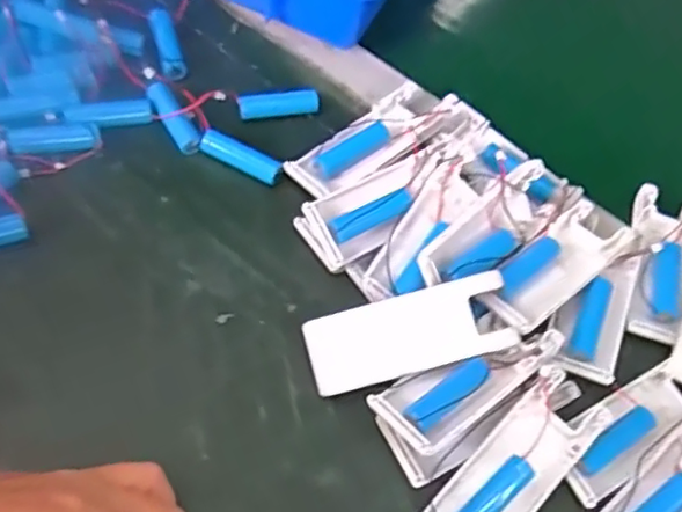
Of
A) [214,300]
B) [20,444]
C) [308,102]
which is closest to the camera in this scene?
[20,444]

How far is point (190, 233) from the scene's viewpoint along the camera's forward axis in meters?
0.393

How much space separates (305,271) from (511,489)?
0.508ft

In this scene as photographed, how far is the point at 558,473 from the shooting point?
341 mm

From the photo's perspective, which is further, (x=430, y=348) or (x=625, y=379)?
(x=625, y=379)

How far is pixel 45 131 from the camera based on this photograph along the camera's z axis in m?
0.398

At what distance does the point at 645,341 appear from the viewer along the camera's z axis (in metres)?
0.392

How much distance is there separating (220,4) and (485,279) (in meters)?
0.258

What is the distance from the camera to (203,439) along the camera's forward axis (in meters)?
0.339

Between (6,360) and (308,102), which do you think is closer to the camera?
(6,360)

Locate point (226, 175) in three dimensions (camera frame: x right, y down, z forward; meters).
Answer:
(-0.068, -0.048, 0.413)

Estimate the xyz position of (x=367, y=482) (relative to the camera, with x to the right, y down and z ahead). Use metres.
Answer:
(0.013, 0.110, 0.339)

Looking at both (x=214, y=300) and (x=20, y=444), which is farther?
(x=214, y=300)

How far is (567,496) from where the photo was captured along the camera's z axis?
34.4cm

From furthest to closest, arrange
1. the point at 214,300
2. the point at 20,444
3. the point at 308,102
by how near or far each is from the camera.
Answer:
the point at 308,102
the point at 214,300
the point at 20,444

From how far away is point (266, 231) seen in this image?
396mm

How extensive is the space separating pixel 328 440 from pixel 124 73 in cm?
25.5

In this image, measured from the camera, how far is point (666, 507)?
0.338 meters

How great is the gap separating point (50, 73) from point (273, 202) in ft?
0.527

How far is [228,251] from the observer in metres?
0.391

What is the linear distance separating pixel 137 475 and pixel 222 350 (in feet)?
0.278

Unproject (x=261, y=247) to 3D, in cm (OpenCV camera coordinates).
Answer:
(-4.5, -0.5, 39.2)

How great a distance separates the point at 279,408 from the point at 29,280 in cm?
14.6
